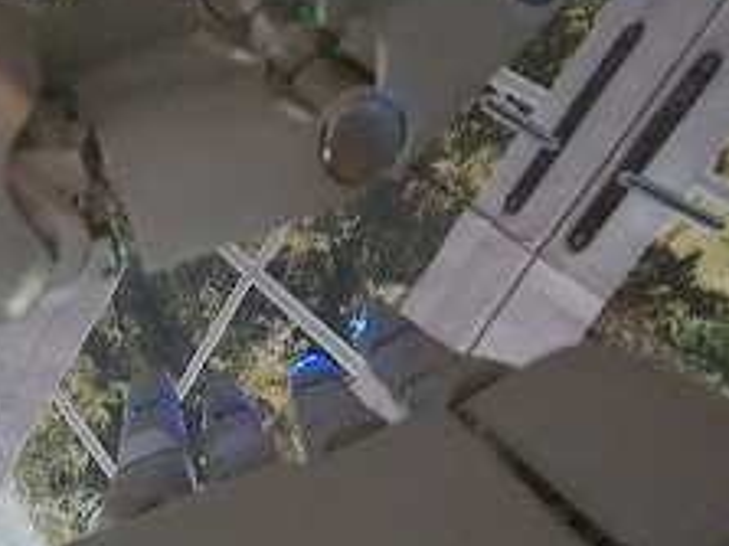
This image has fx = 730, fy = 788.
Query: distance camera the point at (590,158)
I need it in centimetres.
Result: 48.8
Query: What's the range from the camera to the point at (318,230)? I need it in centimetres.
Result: 55.7
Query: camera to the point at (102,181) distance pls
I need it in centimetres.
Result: 10.9
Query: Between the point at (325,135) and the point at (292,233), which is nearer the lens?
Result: point at (325,135)
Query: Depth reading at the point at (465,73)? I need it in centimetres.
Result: 12.3
